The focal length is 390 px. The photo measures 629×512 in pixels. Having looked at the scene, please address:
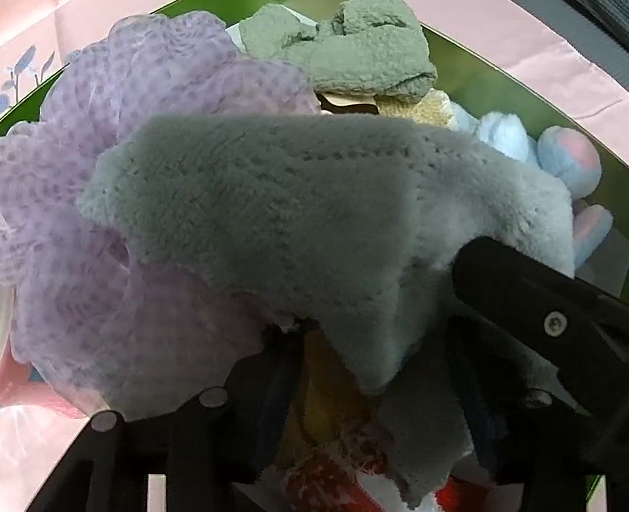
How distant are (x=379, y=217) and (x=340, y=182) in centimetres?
1.0

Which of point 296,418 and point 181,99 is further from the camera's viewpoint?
point 296,418

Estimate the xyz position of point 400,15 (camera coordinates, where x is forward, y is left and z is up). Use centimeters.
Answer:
(14.0, -3.4, 10.3)

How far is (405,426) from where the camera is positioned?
0.339ft

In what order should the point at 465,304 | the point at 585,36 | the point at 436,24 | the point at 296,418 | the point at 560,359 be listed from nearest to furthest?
the point at 560,359 < the point at 465,304 < the point at 296,418 < the point at 436,24 < the point at 585,36

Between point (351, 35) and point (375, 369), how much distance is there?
0.12 m

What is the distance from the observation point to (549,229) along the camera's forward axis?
0.08 m

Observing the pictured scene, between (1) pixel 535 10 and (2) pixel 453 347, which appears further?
(1) pixel 535 10

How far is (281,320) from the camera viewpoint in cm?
9.9

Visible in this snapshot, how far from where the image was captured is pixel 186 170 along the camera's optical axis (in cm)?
7.4

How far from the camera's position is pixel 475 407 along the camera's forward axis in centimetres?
7.5

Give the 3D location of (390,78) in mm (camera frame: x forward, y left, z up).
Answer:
(123, -25, 62)

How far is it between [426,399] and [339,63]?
0.371 ft

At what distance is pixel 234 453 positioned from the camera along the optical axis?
68 mm

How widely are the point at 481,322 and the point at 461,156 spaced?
0.04 meters

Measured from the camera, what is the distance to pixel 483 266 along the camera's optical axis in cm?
7.9

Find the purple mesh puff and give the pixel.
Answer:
(34, 199)

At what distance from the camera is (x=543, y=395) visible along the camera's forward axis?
6.8 cm
